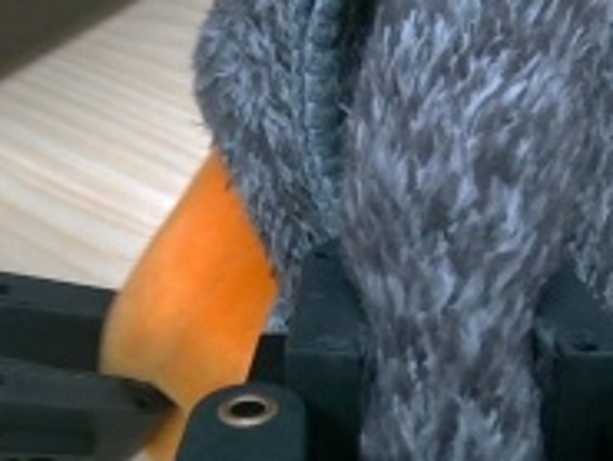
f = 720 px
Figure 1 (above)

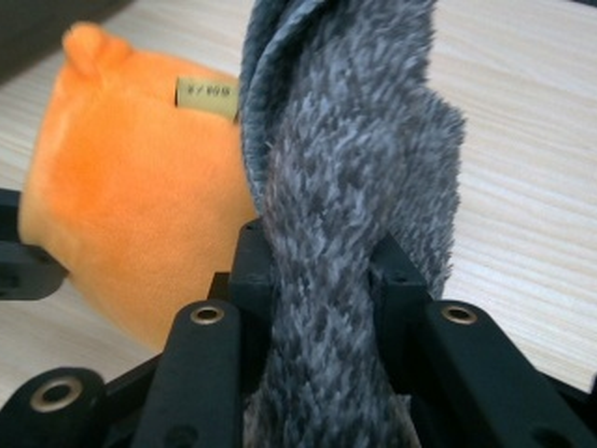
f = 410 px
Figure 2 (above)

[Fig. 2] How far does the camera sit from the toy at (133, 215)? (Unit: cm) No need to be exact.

approximately 13 centimeters

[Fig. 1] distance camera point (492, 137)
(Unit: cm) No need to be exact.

approximately 8 centimeters

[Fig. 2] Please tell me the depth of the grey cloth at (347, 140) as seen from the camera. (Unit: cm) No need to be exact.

approximately 8 centimeters

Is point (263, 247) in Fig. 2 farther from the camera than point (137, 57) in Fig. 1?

nope

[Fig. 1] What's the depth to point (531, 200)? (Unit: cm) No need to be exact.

approximately 8 centimeters

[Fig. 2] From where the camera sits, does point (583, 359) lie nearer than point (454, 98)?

yep

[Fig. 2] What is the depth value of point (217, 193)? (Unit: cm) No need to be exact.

approximately 12 centimeters

